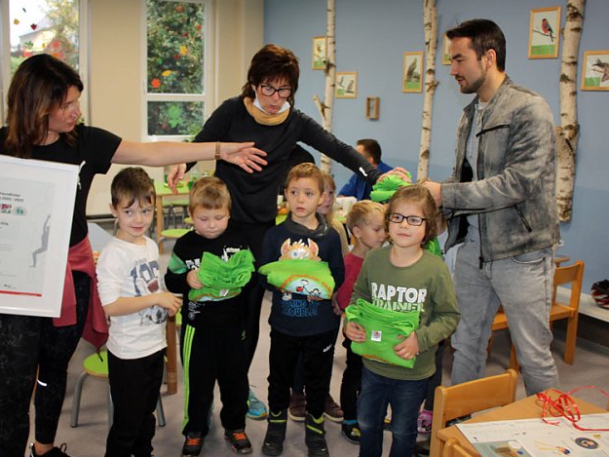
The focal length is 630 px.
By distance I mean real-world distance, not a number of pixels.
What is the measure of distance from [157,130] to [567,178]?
17.5ft

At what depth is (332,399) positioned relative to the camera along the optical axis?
131 inches

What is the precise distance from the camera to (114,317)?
2.32 meters

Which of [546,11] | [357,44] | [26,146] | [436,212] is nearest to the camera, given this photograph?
[26,146]

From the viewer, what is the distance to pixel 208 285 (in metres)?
2.37

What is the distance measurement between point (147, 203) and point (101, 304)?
0.41 meters

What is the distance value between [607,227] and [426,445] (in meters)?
2.46

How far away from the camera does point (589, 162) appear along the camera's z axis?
4540 mm

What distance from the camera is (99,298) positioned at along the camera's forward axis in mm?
2296

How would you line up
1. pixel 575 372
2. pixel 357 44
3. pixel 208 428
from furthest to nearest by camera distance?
pixel 357 44, pixel 575 372, pixel 208 428

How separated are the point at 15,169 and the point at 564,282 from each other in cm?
339

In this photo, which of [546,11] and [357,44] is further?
[357,44]

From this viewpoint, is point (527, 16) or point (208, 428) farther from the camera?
point (527, 16)

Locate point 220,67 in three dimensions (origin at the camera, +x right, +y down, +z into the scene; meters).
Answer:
(-1.13, -2.16, 8.38)

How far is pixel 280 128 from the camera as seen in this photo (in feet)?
9.13

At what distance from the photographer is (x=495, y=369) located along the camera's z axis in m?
3.96

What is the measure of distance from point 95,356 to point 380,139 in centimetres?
422

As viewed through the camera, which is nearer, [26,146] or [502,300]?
[26,146]

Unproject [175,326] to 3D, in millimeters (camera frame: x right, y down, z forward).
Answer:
(-701, 535, 3411)

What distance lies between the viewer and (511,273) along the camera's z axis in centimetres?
254

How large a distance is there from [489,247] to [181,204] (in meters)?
5.38

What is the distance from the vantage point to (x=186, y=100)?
8.40 meters

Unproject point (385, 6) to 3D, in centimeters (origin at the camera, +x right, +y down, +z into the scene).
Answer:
(82, -226, 640)
